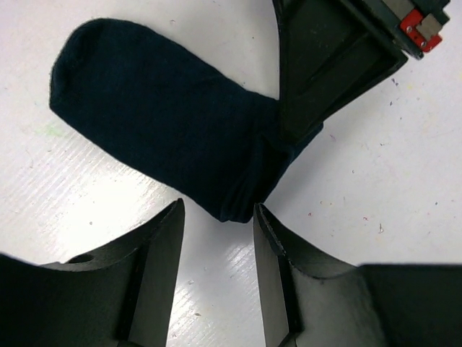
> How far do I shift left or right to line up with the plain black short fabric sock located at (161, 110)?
For the plain black short fabric sock located at (161, 110): 0.041 metres left.
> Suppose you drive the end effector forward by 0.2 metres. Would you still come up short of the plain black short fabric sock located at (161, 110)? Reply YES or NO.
NO.
